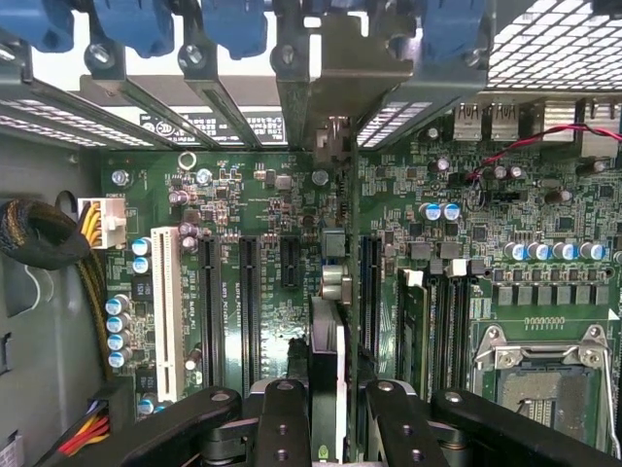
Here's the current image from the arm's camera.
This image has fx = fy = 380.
Question: How much farther away does the short black connector @ (290, 264) sit than the spot at pixel (89, 220)?
Answer: 27 mm.

Question: Does the spot at pixel (104, 178) appear deeper in the image than the spot at pixel (328, 64)?
A) No
B) Yes
Answer: B

Question: What's the 3D distance the short black connector @ (290, 264) to the green motherboard @ (485, 224)?
A) 104 mm
B) 161 mm
Answer: A

Question: I'm trying to figure out if the green motherboard @ (485, 224) or the spot at pixel (206, 128) is closer to the camera. Which?
A) the spot at pixel (206, 128)
B) the green motherboard @ (485, 224)
Answer: A

Question: Quick one: depth of the spot at pixel (435, 57)?
A) 150 mm
B) 81 mm
Answer: B

Question: depth of the spot at pixel (560, 247)
A) 195 mm
B) 91 mm
C) 42 mm
D) 20 mm
Answer: A

Question: Please report the distance between the lens and the spot at pixel (41, 63).
A) 83 mm
B) 57 mm
Answer: A

Question: how far away is the spot at pixel (206, 128) from the spot at pixel (89, 220)
A) 21 mm
B) 39 mm
C) 70 mm
Answer: C

